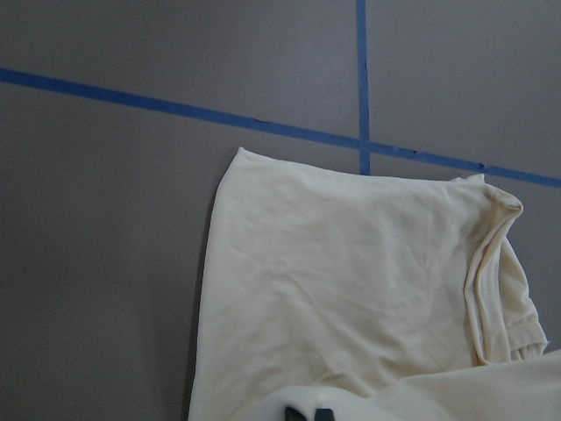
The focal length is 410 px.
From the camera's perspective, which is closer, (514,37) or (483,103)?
(483,103)

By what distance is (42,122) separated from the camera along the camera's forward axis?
11.23 inches

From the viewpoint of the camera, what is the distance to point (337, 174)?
0.332m

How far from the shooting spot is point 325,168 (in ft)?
1.135

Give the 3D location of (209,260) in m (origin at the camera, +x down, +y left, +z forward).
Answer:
(0.034, 0.051, 0.291)

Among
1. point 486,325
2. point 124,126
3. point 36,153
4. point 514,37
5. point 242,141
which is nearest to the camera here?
point 36,153

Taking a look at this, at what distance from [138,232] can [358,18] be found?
294 mm

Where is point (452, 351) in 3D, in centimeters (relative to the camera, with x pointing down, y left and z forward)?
(11.5, -14.3, 33.8)

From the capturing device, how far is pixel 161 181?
29.9 centimetres

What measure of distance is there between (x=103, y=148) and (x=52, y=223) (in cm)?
6.3

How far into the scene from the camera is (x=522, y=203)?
15.96 inches

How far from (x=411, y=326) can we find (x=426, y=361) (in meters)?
0.030

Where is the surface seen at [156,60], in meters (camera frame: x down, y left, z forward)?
(-0.121, 0.099, 0.324)

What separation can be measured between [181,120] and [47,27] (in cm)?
11.9

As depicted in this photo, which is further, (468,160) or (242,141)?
(468,160)

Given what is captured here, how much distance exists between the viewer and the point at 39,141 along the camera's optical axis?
282 millimetres

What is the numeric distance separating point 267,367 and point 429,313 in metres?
0.146

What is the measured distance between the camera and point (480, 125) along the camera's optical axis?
414 millimetres

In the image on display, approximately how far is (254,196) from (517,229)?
0.871ft

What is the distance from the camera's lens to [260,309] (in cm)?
29.2

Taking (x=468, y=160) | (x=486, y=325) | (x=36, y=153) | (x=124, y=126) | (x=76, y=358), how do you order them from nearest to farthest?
1. (x=76, y=358)
2. (x=36, y=153)
3. (x=124, y=126)
4. (x=486, y=325)
5. (x=468, y=160)

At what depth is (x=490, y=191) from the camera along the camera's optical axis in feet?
1.209

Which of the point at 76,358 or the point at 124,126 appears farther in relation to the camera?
the point at 124,126
